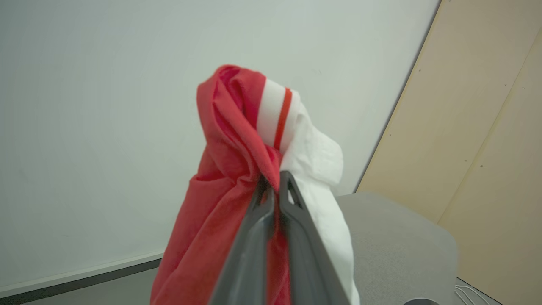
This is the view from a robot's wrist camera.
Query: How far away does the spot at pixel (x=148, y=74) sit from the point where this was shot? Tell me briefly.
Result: 20in from the camera.
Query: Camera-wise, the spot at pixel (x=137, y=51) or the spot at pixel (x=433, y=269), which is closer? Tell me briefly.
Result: Looks like the spot at pixel (x=137, y=51).
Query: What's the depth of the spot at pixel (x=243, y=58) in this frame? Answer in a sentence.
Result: The depth is 25in.
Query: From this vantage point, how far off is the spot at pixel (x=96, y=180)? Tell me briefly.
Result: Somewhere near 20in.
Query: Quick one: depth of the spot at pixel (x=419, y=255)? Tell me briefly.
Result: About 25in from the camera.
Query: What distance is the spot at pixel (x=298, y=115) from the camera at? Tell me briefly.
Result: About 4in.
